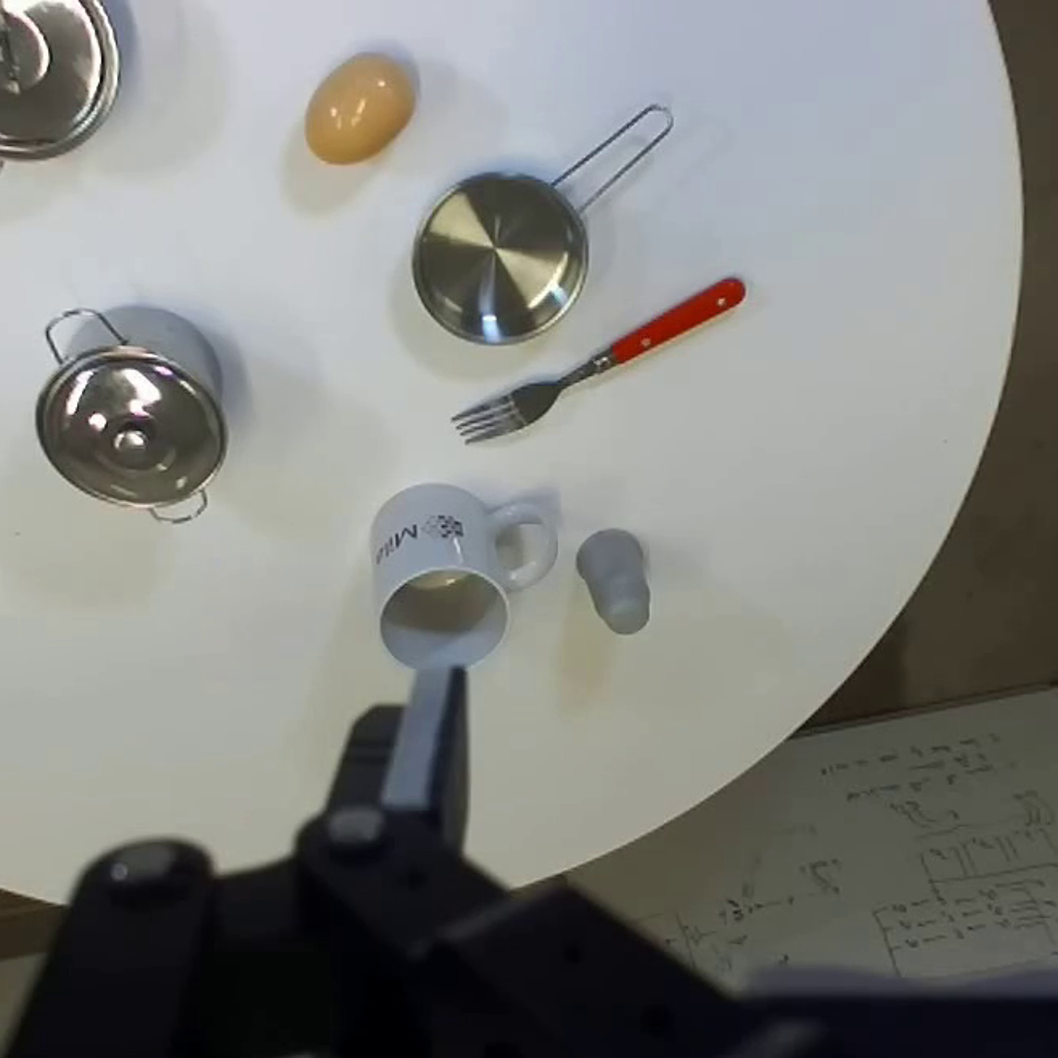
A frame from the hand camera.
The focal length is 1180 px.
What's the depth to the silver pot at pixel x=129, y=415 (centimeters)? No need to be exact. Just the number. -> 61
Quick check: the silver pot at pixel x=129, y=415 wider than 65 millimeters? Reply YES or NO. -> YES
